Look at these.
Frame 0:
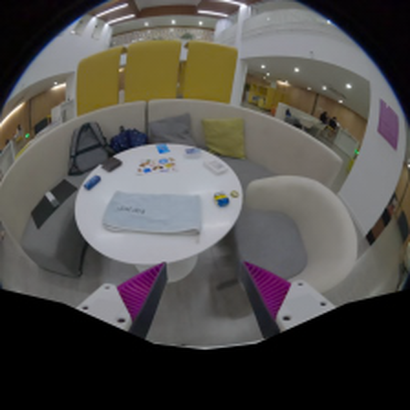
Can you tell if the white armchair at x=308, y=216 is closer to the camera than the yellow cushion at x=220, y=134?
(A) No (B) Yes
B

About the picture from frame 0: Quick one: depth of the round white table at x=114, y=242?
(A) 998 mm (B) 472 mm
B

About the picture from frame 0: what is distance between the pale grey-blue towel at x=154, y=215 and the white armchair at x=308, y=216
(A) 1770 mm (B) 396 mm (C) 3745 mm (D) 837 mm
D

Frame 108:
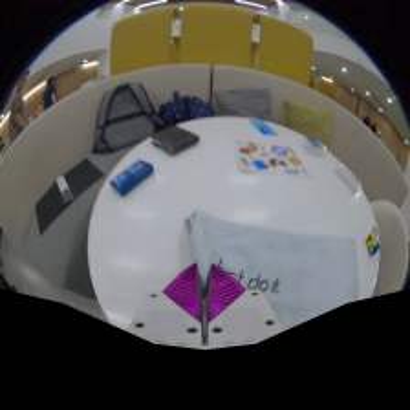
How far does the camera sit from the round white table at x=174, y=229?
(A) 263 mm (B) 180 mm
A

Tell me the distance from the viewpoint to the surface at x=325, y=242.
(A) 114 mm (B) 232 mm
B

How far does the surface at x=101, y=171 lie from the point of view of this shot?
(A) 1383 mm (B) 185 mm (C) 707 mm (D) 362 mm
C

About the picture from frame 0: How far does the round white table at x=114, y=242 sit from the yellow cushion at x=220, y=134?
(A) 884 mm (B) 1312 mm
B

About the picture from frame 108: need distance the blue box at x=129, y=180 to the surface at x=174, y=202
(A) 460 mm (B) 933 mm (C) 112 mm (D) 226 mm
C

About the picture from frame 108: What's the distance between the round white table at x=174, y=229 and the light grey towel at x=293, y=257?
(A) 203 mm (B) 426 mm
A

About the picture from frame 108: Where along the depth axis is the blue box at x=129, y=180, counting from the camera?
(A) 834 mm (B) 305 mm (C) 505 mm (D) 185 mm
B

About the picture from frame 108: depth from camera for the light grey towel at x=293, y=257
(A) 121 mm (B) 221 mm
B

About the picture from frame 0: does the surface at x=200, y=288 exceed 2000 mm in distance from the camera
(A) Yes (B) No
B

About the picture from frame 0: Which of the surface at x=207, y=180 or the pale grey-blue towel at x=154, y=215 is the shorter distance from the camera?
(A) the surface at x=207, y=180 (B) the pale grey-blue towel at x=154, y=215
B

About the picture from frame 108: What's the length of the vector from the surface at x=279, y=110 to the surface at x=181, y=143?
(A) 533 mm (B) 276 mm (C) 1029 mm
C

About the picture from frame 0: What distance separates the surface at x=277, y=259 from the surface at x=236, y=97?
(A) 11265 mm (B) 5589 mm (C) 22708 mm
B

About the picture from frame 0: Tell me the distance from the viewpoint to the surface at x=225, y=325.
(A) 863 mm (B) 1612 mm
A

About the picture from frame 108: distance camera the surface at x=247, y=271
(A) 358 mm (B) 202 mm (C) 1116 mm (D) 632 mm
B

